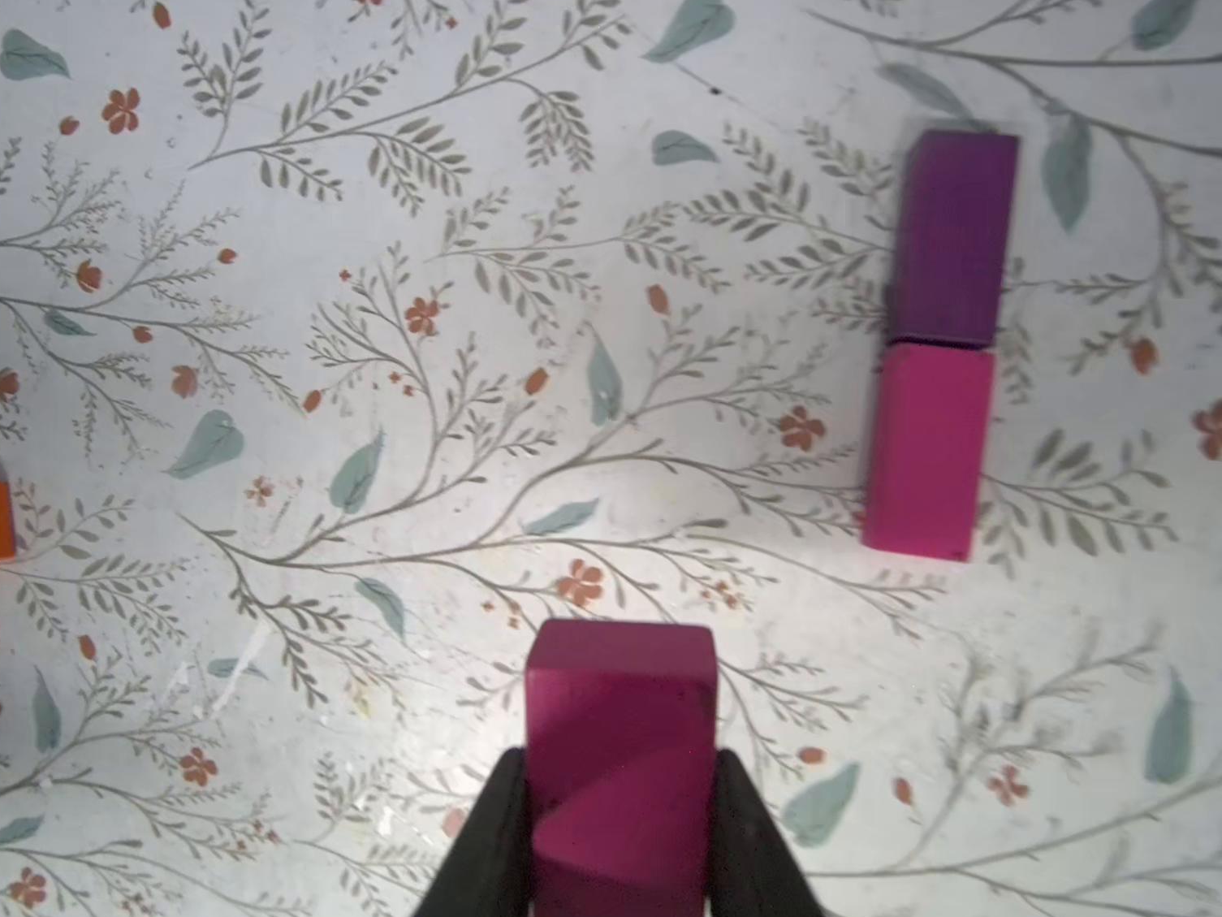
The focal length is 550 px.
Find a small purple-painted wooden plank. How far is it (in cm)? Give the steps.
Position in the image: (956, 201)
Opposite edges: (899, 231), (1005, 243)
Size in pixels = √((1005 − 899)² + (243 − 231)²) = 107 px
Real size ≈ 3.1 cm
Distance = focal length × real size / size in pixels = 550 × 3.1 / 107 = 15.9 cm
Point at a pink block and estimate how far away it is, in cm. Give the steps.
Position in the image: (620, 681)
Opposite edges: (530, 793), (711, 793)
Size in pixels = 711 − 530 = 181 px
Real size ≈ 2.8 cm
Distance = focal length × real size / size in pixels = 550 × 2.8 / 181 = 8.5 cm
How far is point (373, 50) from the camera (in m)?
0.20
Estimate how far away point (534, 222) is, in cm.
19.5
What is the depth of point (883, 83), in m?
0.18
